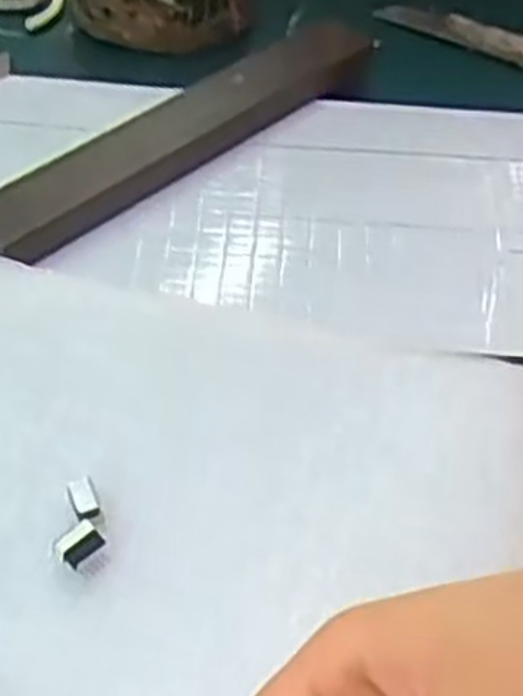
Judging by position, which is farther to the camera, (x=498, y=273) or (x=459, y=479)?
(x=498, y=273)

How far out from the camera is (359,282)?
39.2cm

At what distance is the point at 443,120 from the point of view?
0.47 m

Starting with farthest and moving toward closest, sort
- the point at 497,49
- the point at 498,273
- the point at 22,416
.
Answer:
the point at 497,49
the point at 498,273
the point at 22,416

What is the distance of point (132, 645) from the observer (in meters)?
0.27

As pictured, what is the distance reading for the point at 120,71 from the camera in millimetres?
495

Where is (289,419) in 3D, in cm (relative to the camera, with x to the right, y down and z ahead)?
(0.9, 2.4, 33.2)

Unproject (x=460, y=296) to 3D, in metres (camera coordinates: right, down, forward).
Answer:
(0.076, -0.019, 0.388)

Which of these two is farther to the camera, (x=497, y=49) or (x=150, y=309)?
(x=497, y=49)

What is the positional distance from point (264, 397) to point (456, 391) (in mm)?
67

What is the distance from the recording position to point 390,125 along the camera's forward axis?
0.46 m

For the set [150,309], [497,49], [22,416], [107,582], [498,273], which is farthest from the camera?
[497,49]

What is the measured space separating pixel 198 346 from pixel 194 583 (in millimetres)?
94

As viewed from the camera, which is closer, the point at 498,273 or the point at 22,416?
the point at 22,416

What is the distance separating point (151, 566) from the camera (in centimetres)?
29.0

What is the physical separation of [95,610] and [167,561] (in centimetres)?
2.6

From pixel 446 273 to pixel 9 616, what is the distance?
0.21 meters

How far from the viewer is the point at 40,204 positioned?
15.53 inches

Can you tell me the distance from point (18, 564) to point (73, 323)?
0.309ft

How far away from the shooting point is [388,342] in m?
0.37

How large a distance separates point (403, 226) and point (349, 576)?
0.553ft

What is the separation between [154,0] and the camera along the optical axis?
474mm

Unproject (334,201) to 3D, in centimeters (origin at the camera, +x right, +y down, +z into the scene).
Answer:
(3.0, -5.9, 42.2)
